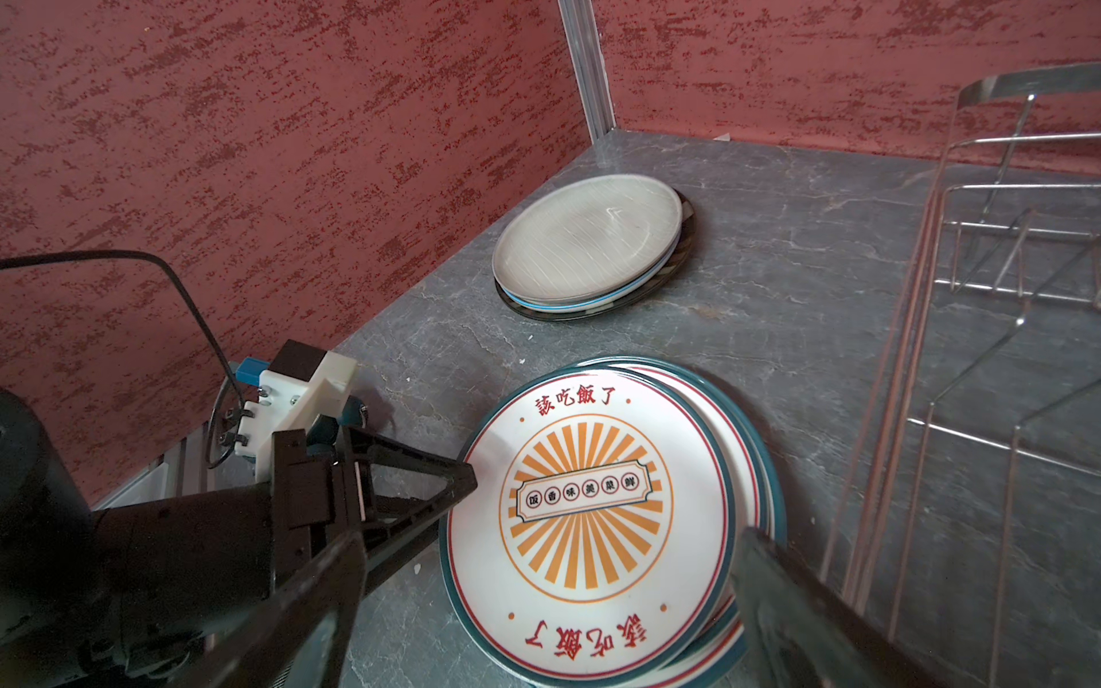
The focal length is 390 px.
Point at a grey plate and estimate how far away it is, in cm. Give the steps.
Pixel: (586, 238)
Opposite edges: (500, 287), (680, 197)
Size in the image = sqrt((680 - 500)^2 + (287 - 197)^2) = 201 px
Real size: about 20.2 cm
Distance = focal length * real size / size in the image = 390 * 20.2 / 201 = 39.2 cm
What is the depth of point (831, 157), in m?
0.416
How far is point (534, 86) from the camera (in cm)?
60.9
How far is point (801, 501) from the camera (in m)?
0.230
